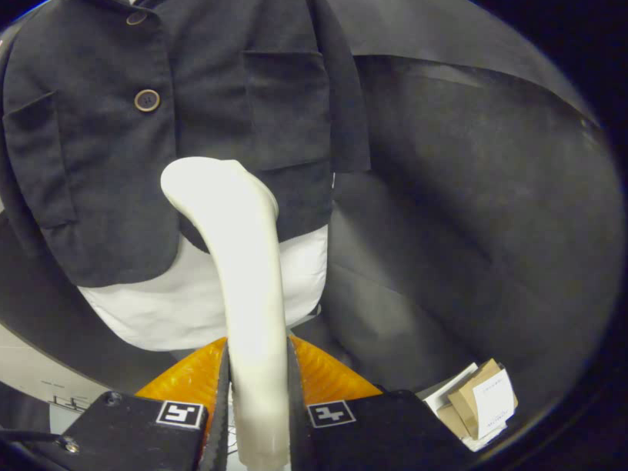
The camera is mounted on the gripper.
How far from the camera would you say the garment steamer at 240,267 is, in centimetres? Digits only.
12.3
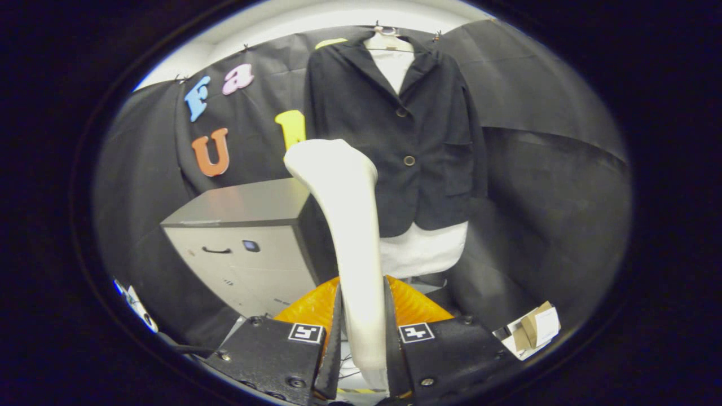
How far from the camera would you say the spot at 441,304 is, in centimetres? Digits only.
105.8
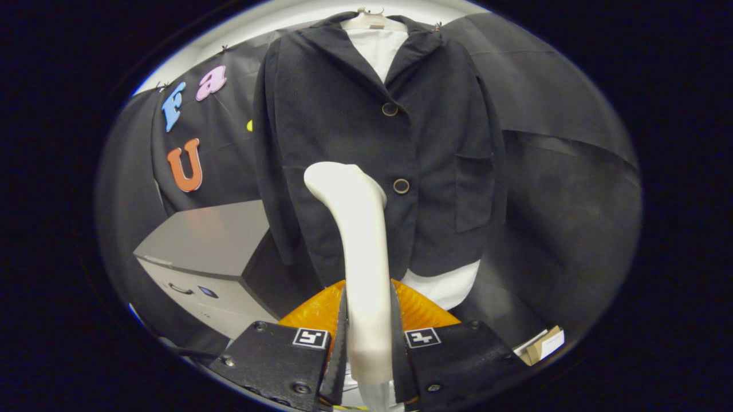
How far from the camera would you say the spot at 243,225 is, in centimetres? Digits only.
34.4
